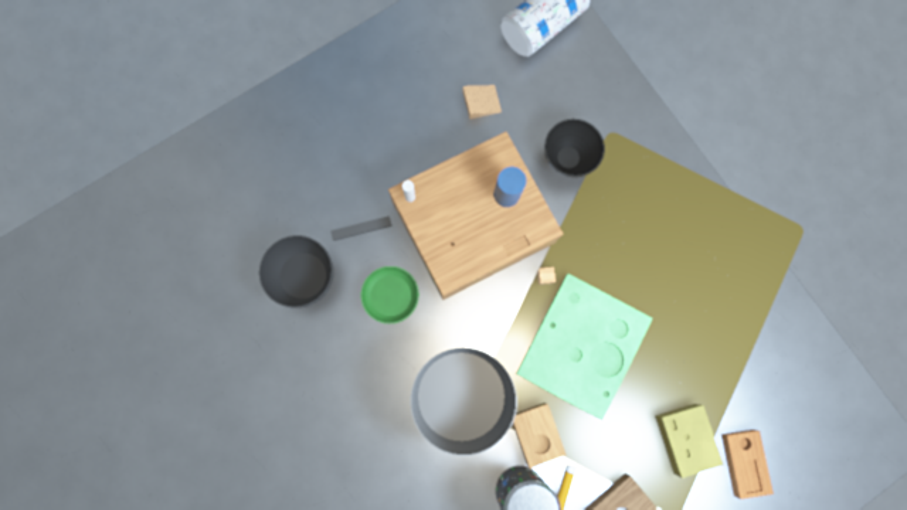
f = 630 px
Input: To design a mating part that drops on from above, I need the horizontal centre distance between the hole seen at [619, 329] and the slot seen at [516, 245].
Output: 180 millimetres
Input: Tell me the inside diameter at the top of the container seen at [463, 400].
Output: 126 millimetres
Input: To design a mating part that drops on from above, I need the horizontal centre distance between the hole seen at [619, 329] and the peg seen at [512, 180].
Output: 235 millimetres
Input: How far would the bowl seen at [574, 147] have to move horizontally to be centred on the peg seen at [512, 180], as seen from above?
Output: 123 millimetres
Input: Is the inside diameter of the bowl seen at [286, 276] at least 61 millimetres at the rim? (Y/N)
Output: Y
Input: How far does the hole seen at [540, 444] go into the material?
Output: 12 millimetres
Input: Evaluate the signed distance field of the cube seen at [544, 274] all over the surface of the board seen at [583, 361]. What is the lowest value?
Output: 11 millimetres
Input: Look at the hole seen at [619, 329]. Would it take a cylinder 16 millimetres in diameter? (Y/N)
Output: Y
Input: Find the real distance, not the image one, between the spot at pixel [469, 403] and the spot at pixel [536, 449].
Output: 106 millimetres
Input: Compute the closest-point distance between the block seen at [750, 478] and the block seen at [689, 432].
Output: 17 millimetres
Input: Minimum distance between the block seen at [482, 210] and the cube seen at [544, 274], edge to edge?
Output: 23 millimetres
